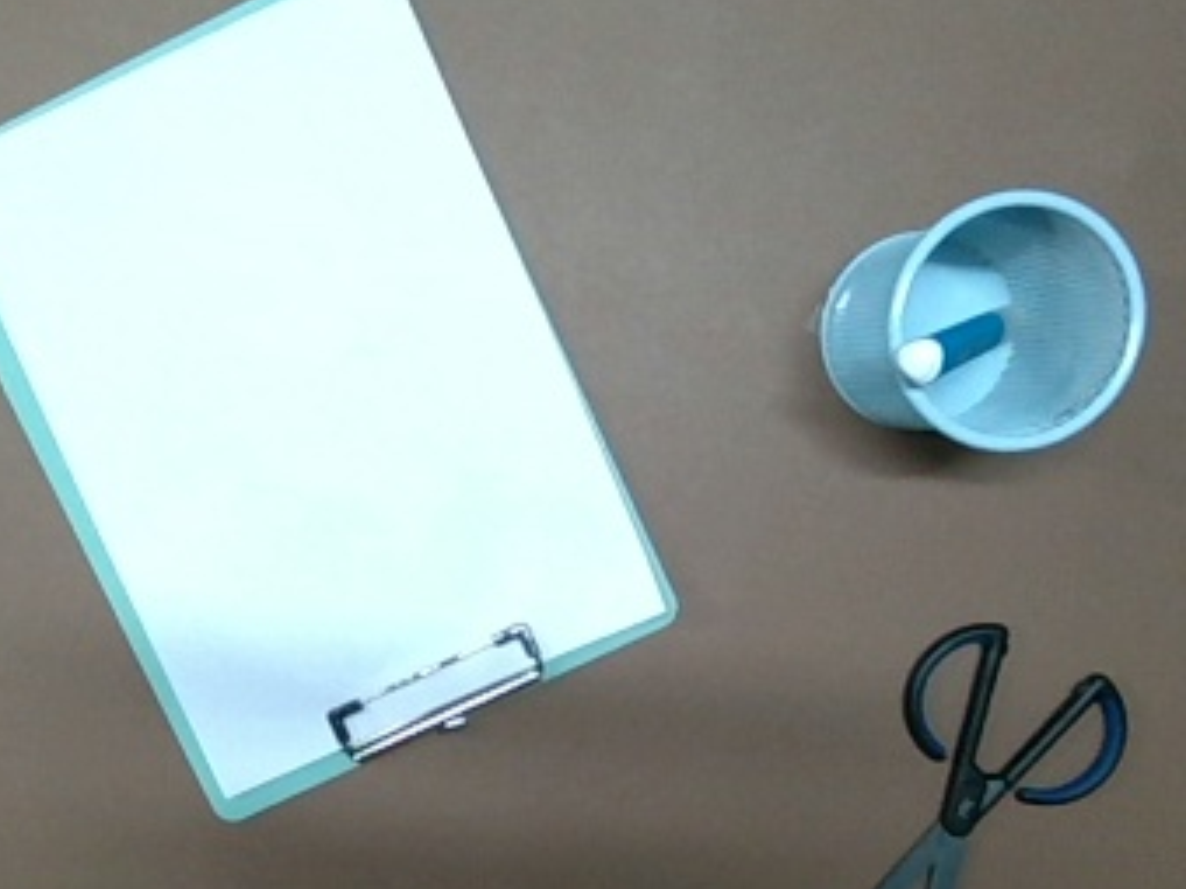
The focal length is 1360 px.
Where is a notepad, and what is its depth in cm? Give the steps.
Position in the image: (236, 264)
Endpoints: (140, 62), (461, 715)
Size in the image = √((461 - 140)² + (715 - 62)²) = 728 px
Physical size ≈ 30.5 cm
Distance from the camera = focal length · physical size / size in the image = 1360 · 30.5 / 728 = 57.0 cm
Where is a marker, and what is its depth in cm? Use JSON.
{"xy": [925, 358], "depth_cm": 45.7}
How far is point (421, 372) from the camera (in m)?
0.572
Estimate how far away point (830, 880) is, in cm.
59.5
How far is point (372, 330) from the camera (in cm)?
57.1
